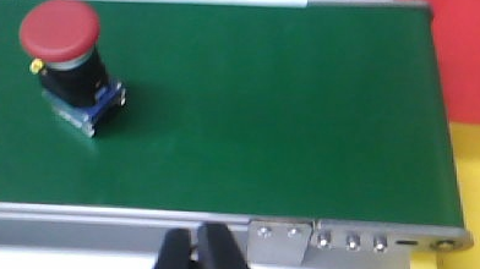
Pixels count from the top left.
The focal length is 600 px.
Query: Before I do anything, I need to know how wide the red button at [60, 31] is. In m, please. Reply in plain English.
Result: Measured across, the red button at [60, 31] comes to 0.04 metres.
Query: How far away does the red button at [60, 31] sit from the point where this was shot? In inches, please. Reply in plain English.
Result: The z-distance from the camera to the red button at [60, 31] is 11 inches.
